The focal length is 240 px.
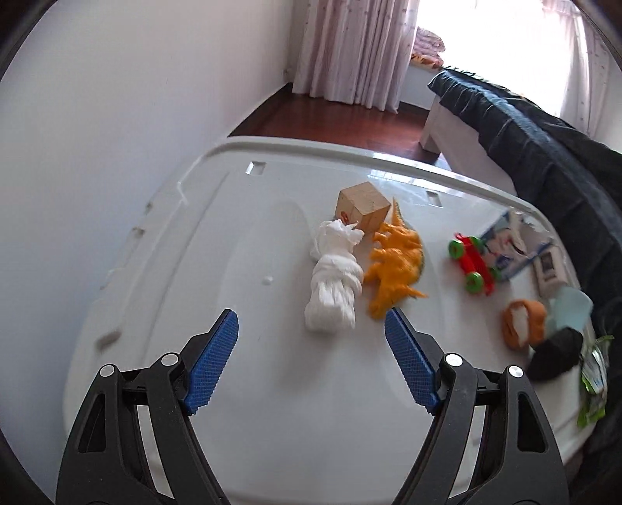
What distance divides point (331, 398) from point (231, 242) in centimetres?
14.7

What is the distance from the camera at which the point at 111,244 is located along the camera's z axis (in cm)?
38.3

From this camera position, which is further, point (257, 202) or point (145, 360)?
point (257, 202)

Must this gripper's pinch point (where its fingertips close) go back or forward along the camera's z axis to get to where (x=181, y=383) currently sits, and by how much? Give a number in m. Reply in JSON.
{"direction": "back", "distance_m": 0.069}

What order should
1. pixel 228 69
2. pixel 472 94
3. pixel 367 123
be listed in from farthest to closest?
pixel 367 123
pixel 228 69
pixel 472 94

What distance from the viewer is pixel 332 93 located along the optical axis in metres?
1.45

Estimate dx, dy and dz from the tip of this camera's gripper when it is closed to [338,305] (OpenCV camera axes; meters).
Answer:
(0.016, -0.002, 0.014)

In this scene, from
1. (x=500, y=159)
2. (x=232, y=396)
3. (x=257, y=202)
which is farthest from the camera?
(x=500, y=159)

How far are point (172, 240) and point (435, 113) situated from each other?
1.33 m

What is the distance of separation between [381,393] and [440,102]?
3.797 ft

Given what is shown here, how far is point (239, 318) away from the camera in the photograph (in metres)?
0.16

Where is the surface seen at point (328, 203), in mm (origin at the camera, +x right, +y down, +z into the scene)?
(16, -50, 242)

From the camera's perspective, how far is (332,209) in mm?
238

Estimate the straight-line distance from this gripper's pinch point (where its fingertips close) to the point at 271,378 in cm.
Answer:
5.3

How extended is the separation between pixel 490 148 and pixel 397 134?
2.913 feet

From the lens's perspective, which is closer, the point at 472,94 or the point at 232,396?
the point at 232,396

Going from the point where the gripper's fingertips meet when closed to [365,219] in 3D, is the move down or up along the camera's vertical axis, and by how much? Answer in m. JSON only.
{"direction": "up", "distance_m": 0.062}

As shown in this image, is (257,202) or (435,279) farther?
(257,202)

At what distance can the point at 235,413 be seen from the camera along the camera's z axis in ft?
0.39

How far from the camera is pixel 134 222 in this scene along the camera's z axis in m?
0.45

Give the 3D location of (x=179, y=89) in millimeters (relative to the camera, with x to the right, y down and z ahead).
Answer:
(-362, -444, 461)

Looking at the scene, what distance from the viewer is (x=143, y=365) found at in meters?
0.12

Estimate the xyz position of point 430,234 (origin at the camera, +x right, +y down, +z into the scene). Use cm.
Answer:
(12.5, -1.9, 23.3)

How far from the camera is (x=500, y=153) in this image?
0.47 metres

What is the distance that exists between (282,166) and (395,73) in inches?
66.24

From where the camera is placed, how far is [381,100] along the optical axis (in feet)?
4.78

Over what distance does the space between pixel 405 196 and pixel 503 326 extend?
0.19m
